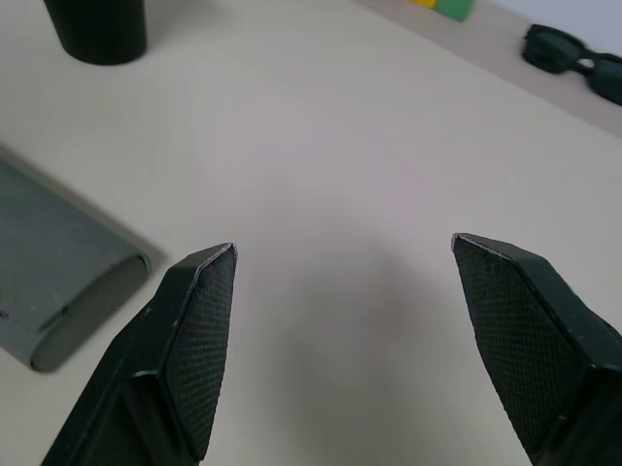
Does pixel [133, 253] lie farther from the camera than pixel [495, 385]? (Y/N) Y
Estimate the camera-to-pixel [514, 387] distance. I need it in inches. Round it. 3 in
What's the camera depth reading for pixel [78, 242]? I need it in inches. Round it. 7 in
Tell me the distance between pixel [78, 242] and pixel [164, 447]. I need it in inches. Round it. 5 in
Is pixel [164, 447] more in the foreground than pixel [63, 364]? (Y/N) Y
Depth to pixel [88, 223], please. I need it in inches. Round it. 7 in
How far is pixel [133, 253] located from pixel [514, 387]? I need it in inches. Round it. 6 in
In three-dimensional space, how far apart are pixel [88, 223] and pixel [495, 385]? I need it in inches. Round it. 7 in
